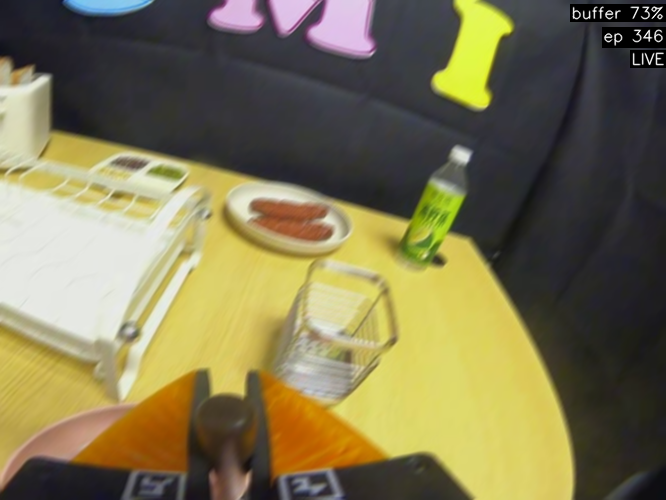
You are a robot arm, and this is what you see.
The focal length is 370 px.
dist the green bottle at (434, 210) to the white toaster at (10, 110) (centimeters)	66.6
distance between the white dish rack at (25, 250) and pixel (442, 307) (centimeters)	53.4
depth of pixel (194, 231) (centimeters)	39.9
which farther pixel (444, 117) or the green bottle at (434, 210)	pixel (444, 117)
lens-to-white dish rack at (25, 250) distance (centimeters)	30.0
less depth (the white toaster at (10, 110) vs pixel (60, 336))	pixel (60, 336)
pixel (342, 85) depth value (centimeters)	69.6
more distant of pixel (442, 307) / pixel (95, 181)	pixel (442, 307)
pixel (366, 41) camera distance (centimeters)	64.8
